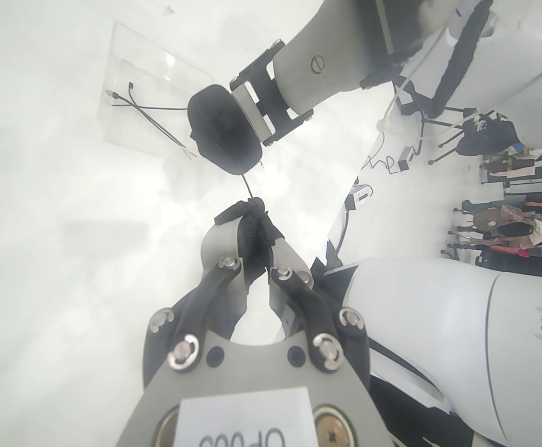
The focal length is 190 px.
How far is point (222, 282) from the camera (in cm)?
8.4
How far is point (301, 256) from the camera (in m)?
0.361
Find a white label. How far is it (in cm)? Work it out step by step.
Pixel: (277, 418)
Endpoints: (178, 416), (312, 416)
Apparent size = 312 − 178 = 134 px
True size ≈ 3.4 cm
Distance from the camera = focal length × true size / apparent size = 190 × 3.4 / 134 = 4.8 cm
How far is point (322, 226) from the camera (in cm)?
39.1
